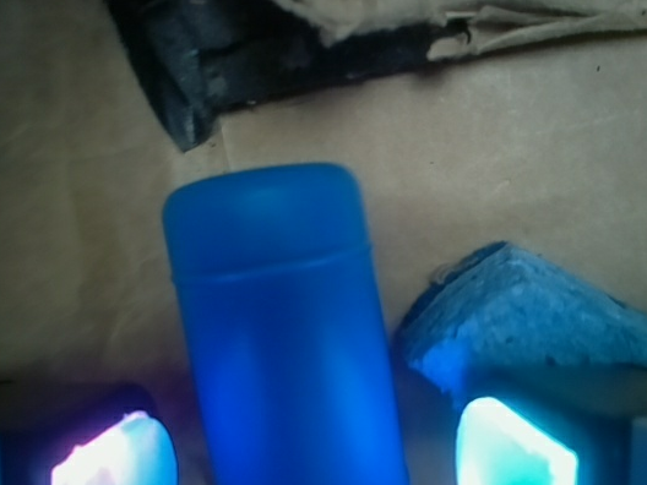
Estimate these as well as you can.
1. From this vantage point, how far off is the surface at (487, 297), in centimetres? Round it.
7
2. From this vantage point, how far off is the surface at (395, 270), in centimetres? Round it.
8
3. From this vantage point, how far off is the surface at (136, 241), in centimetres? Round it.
8
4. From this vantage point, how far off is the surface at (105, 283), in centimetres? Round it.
7
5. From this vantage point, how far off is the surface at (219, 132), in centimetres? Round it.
8
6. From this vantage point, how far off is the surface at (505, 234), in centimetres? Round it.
8
